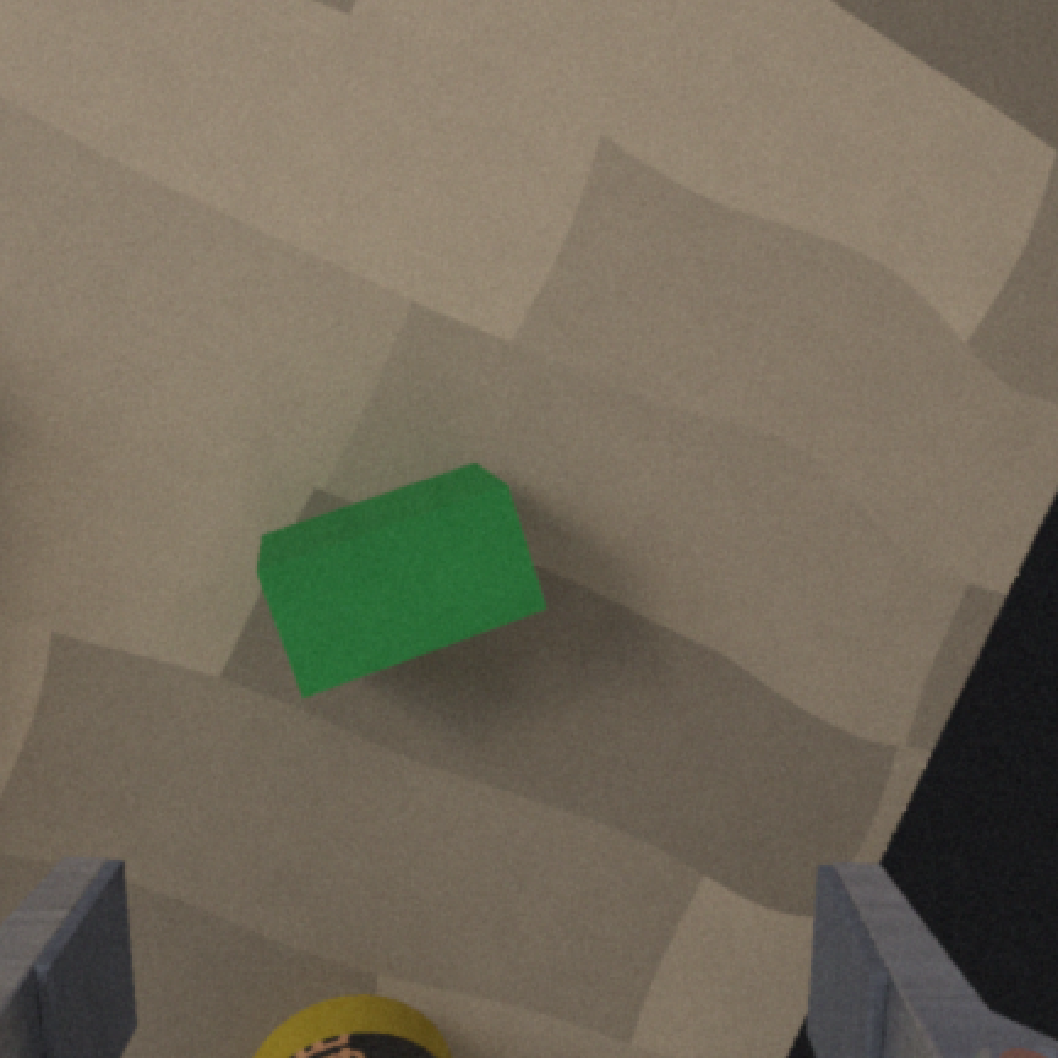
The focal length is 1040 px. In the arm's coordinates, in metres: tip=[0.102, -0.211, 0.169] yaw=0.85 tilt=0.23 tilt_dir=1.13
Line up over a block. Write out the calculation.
Block: at (397, 576)
Spot straight below the gripper: (386, 658)
Offset right in the picture ≈ 0.002 m
Offset up in the picture ≈ 0.018 m
Picture right, in the arm's axes = (cos(yaw), sin(yaw)) = (cos(0.85), sin(0.85)) = (0.660, 0.751)
Picture up, in the arm's axes = (-sin(yaw), cos(yaw)) = (-0.751, 0.660)
Move = offset right · picture right + offset up · picture up = 0.002 · (0.660, 0.751) + 0.018 · (-0.751, 0.660) = (-0.012, 0.013) m
Target = tip + move = (0.102, -0.211) + (-0.012, 0.013) = (0.090, -0.198) m
Length of the move = √((-0.012)² + 0.013²) = 0.018 m
Already lined up (within 0.02 m)? 0.018 < 0.02, so yes
